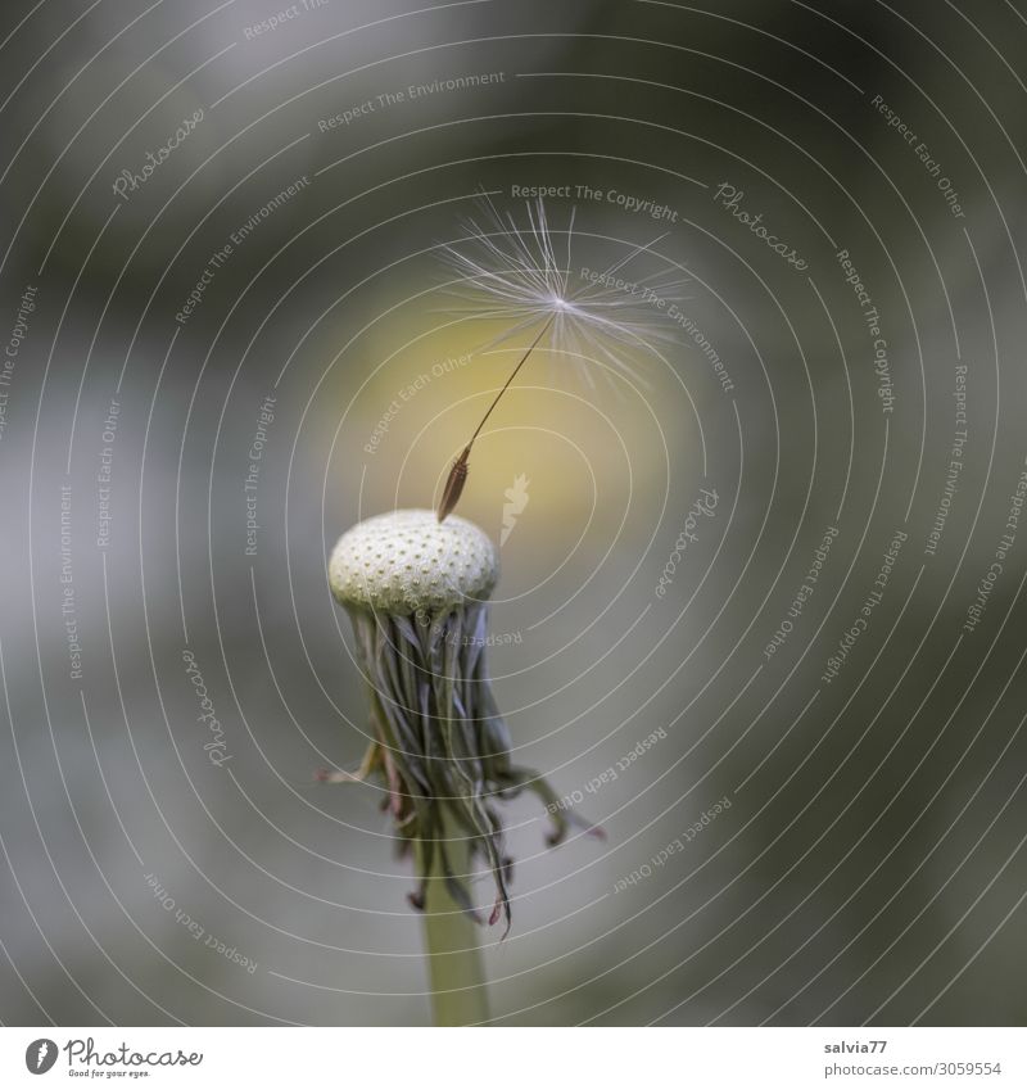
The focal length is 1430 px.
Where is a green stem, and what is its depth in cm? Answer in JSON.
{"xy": [451, 939], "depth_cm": 8.4}
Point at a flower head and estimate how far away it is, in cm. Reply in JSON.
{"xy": [431, 691], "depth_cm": 7.8}
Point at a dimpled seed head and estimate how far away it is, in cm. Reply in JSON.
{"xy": [412, 562], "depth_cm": 7.3}
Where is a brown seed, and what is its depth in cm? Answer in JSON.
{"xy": [453, 485], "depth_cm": 8.3}
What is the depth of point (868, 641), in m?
0.086
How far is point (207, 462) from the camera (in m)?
0.087
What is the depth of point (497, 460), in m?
0.085
